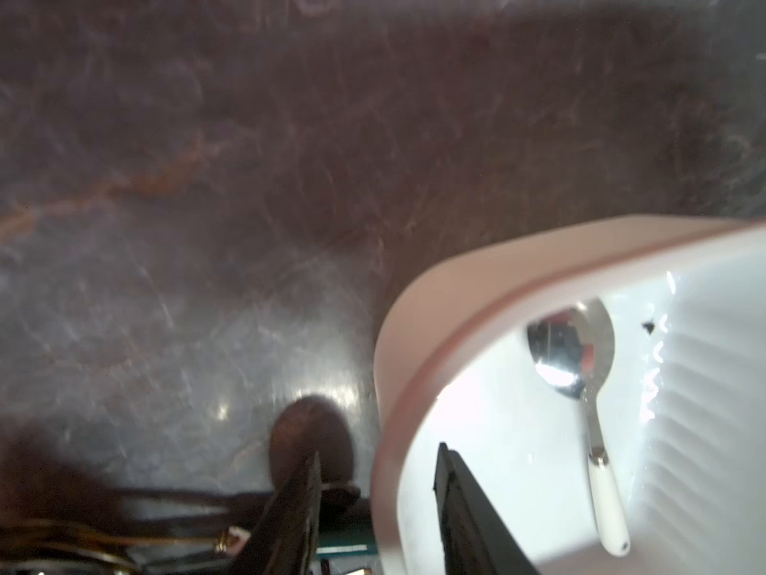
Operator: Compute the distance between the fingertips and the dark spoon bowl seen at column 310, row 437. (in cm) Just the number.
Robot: 5.7
